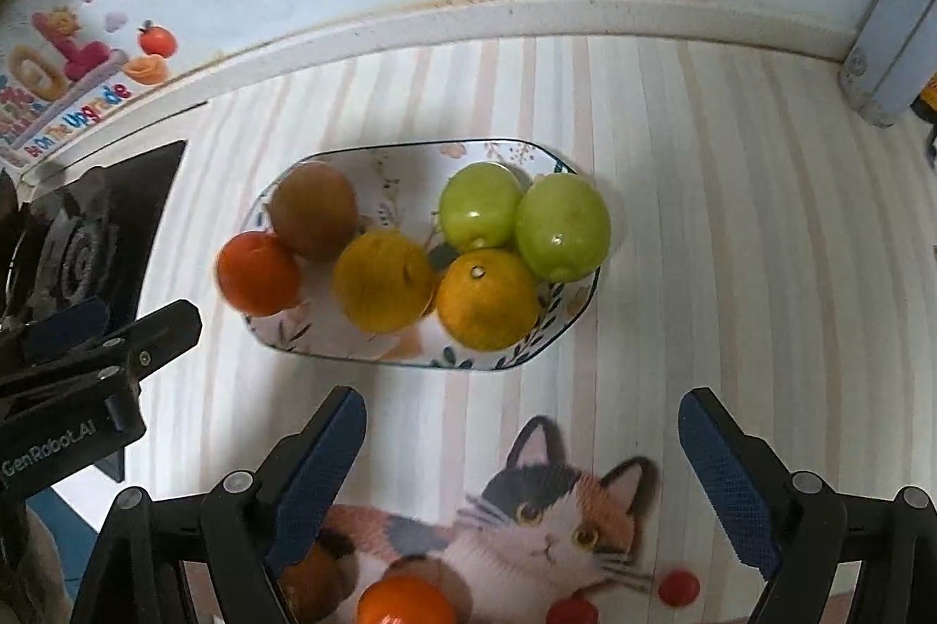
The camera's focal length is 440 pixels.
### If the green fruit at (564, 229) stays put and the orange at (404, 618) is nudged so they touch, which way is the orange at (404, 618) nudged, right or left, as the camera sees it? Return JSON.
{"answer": "right"}

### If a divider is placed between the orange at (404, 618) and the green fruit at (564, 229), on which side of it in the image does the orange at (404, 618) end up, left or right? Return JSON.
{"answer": "left"}

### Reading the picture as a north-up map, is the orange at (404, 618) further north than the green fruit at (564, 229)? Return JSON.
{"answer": "no"}

